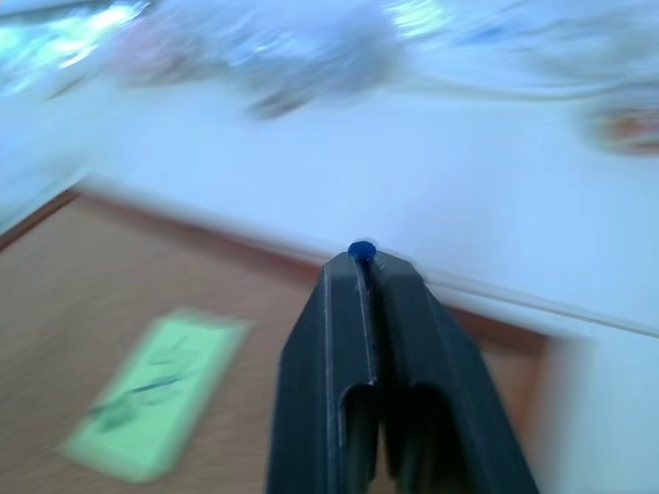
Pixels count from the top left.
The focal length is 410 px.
How far is the point at (373, 250) from where the picture was taken, in centimetres? Leave out the unit. 9.9
Depth to the point at (216, 438), please. In centimetres, please. Leave out the unit. 17.6
How much farther into the scene does the point at (259, 280) lie than the point at (355, 249), in centimetres? Leave out the unit. 14.0
What's the z-distance of the point at (57, 191) from the camera, in centimetres? Leave out the unit. 40.2
Camera distance of the point at (552, 316), in centimetres? Leave out the unit. 19.1
What's the straight distance from the point at (552, 316) over to the point at (373, 250), in centimetres? Leave out the unit. 13.6
